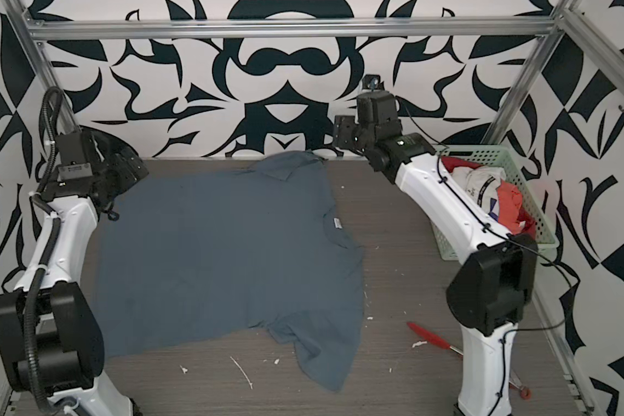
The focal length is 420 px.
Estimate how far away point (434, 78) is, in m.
1.08
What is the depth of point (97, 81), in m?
1.08
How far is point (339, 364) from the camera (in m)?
0.86
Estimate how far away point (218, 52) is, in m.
1.02
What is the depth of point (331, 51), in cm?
102.4
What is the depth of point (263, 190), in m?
1.20
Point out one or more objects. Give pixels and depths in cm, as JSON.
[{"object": "horizontal aluminium frame bar", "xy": [30, 21], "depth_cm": 93.6}]
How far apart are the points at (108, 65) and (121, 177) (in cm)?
39.5
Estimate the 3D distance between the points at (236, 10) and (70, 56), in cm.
43.0
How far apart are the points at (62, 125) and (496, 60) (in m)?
1.15
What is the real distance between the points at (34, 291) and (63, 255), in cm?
7.4
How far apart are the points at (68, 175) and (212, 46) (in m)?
0.51
